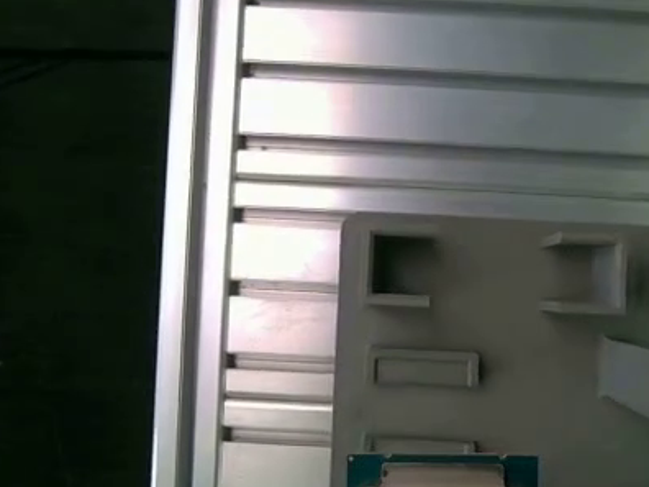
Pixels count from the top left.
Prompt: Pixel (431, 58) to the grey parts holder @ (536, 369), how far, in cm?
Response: 17.9 cm

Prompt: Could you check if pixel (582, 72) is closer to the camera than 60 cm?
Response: Yes.

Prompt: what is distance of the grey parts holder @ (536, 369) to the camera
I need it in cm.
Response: 33.4 cm from the camera.

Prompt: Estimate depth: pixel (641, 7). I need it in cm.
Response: Looks like 34.5 cm.

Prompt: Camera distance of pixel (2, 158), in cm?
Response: It's about 128.5 cm away.

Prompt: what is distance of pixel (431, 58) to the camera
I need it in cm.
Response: Roughly 35.8 cm.

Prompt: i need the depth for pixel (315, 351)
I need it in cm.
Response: Its depth is about 35.6 cm.

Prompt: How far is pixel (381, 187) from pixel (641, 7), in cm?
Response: About 17.5 cm apart.

